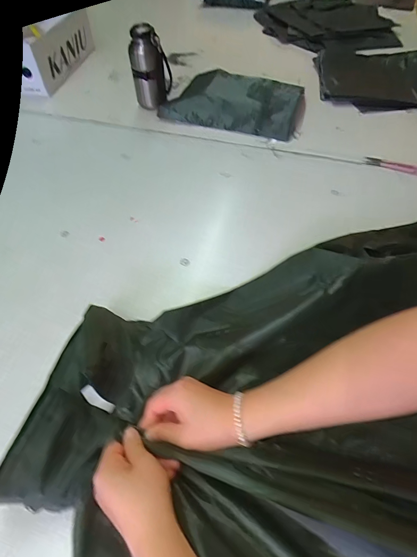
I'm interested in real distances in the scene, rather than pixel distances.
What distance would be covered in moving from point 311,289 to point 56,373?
33.1cm

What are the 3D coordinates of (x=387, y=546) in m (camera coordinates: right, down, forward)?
(0.159, 0.237, 0.287)

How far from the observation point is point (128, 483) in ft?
0.976

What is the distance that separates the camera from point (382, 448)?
1.163 ft

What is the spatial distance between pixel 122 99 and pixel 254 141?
36.0 cm

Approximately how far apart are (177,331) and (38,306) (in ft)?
0.698

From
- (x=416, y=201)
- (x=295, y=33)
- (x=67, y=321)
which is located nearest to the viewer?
(x=67, y=321)

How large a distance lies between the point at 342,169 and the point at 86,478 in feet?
2.234

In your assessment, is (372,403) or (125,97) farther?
(125,97)

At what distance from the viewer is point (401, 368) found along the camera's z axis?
27.2cm

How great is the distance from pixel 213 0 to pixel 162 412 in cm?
169.0

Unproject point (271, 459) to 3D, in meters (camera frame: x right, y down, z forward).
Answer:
(0.067, 0.191, 0.342)

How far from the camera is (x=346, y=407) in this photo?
29.2 cm

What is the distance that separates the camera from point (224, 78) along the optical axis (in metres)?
0.810

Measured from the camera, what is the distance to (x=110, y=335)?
412 millimetres

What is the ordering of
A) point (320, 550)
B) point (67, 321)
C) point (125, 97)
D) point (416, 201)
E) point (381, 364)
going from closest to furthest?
point (381, 364)
point (320, 550)
point (67, 321)
point (416, 201)
point (125, 97)

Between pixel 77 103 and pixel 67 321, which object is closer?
pixel 67 321

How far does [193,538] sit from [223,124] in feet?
2.450

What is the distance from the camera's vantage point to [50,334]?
0.451 metres

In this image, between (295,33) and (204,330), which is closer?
(204,330)

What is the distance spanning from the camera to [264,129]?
28.91 inches

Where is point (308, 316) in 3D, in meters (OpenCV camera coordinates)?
(0.124, 0.047, 0.403)

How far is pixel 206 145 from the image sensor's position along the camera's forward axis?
73.5cm
